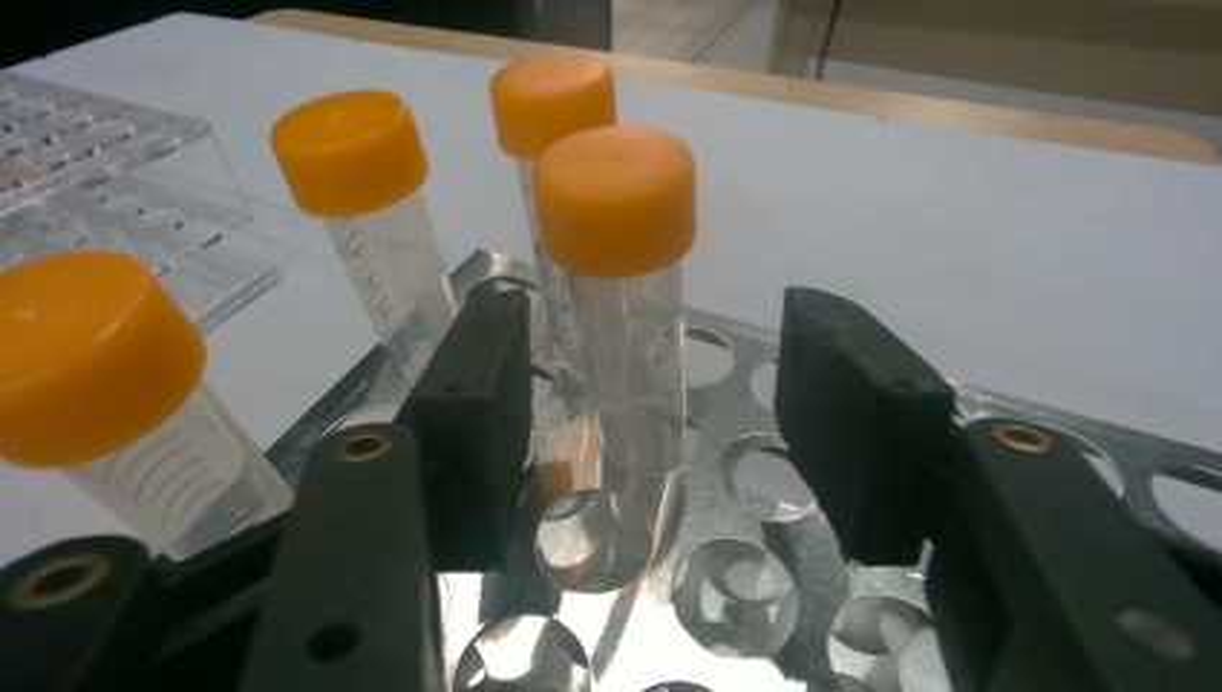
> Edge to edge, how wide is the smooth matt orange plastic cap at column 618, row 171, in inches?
0.8 inches
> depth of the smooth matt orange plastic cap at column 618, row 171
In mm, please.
77 millimeters
